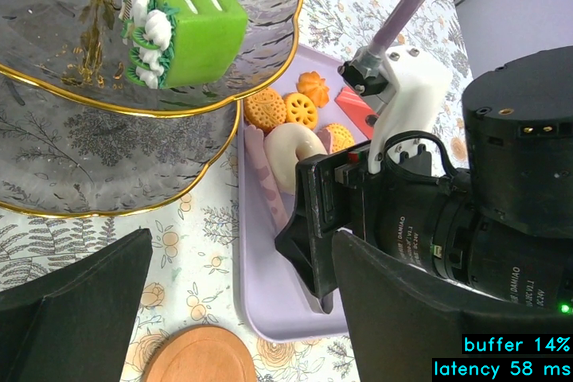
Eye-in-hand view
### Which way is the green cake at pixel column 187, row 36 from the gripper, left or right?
left

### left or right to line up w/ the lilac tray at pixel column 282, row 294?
right

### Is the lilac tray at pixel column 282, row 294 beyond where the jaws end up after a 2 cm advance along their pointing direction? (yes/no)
yes

